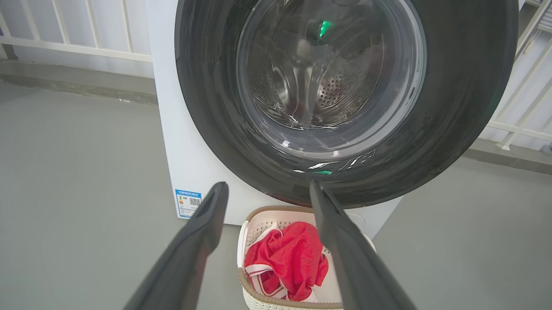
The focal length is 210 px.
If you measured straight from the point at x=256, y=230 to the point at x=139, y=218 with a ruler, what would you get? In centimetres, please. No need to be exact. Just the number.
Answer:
34
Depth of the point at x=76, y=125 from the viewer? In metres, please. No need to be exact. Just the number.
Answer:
0.81
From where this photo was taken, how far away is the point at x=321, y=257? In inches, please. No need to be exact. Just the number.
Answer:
18
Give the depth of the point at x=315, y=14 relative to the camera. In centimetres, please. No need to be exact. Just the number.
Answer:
34
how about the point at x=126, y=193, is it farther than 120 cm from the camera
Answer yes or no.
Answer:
No.
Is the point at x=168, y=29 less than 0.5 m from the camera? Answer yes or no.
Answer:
Yes.
